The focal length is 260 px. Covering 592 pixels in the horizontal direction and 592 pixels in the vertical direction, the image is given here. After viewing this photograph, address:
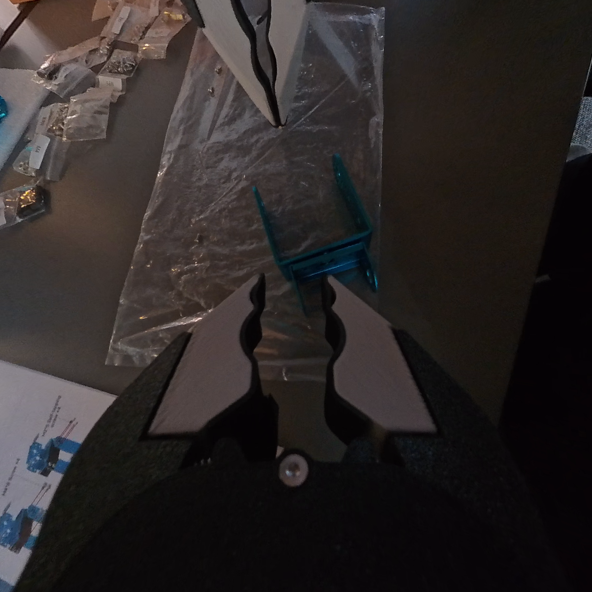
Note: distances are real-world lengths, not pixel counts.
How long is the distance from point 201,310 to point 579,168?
0.261 metres

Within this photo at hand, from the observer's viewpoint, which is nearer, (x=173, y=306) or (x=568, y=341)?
(x=568, y=341)

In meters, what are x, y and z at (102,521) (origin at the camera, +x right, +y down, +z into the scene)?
(-0.035, 0.041, 0.047)

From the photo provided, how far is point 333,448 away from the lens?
0.448 ft

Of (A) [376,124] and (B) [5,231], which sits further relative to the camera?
(B) [5,231]

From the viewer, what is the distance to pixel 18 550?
0.151 meters

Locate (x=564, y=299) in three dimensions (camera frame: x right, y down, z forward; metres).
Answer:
(0.141, 0.002, 0.136)

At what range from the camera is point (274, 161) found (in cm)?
19.7

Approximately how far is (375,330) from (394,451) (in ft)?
0.135

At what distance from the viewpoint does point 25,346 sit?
0.630 ft

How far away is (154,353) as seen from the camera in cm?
17.2

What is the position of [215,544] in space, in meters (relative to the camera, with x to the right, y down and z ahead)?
(-0.013, 0.040, 0.041)

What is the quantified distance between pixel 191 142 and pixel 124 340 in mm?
165

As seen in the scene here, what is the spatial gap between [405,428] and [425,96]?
22.4 centimetres

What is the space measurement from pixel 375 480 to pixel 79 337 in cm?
21.8

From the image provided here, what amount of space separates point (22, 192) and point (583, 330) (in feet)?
1.363

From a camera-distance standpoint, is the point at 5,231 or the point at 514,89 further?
the point at 5,231

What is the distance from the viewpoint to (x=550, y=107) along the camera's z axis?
167 millimetres

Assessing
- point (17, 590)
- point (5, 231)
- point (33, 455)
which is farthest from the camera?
point (5, 231)

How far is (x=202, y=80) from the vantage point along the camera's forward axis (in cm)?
23.7

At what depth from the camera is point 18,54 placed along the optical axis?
0.309 metres

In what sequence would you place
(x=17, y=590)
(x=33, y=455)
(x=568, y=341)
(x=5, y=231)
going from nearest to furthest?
(x=17, y=590) < (x=568, y=341) < (x=33, y=455) < (x=5, y=231)

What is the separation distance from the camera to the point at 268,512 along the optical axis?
1.77 inches
